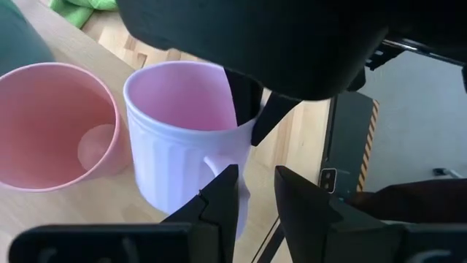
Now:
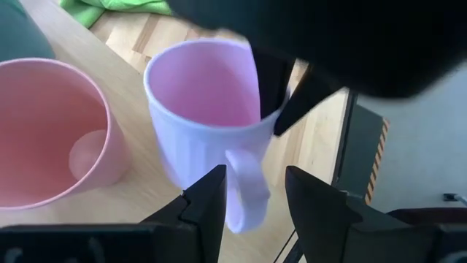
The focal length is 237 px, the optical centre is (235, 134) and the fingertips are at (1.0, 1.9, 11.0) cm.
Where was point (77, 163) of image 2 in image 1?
[85, 154]
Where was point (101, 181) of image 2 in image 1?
[107, 172]
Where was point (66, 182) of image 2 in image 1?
[76, 170]
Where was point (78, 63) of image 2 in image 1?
[75, 61]
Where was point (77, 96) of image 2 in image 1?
[83, 93]
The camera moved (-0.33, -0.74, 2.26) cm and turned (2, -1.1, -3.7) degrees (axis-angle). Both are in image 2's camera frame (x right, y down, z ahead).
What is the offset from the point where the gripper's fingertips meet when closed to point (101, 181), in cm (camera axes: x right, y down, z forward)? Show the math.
Match in image 1: (107, 172)
Lens distortion: small
Without the rotation = (107, 172) rotated by (-2, 1.1, 3.7) degrees = (110, 172)
Disparity in x = 110 - 101 = 9 px, too small to triangulate
Depth by eye: about 17.0 cm
Right of the camera = (x - centre x) * depth / focal length = (101 - 235) * 17.0 / 237 = -9.6 cm
Down from the camera = (y - centre y) * depth / focal length = (181 - 134) * 17.0 / 237 = 3.4 cm
Offset = (right, down, depth) - fingertips = (-9.6, 3.4, 17.0) - (1.0, 1.9, 11.0) = (-10.6, 1.5, 6.0) cm
Between the fingers? no
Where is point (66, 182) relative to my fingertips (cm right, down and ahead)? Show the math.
Match in image 1: (76, 170)
Lens distortion: small, but the point shifts too little to triangulate reliably
Depth by eye: about 19.6 cm
Right of the camera = (x - centre x) * depth / focal length = (66 - 235) * 19.6 / 237 = -14.0 cm
Down from the camera = (y - centre y) * depth / focal length = (182 - 134) * 19.6 / 237 = 4.0 cm
Offset = (right, down, depth) - fingertips = (-14.0, 4.0, 19.6) - (1.0, 1.9, 11.0) = (-15.0, 2.1, 8.6) cm
Between the fingers? no
